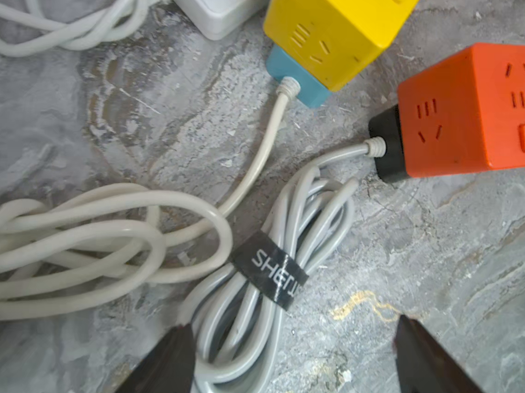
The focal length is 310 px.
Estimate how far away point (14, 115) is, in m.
0.168
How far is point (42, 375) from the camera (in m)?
0.153
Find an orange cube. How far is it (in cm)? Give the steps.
Location: (482, 111)
Edges: (472, 45), (486, 169)
Span in pixels = √((486 - 472)² + (169 - 45)²) = 125 px
Physical span ≈ 5.7 cm
Depth = focal length · physical span / span in pixels = 310 · 5.7 / 125 = 14.1 cm
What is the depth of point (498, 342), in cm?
23.5
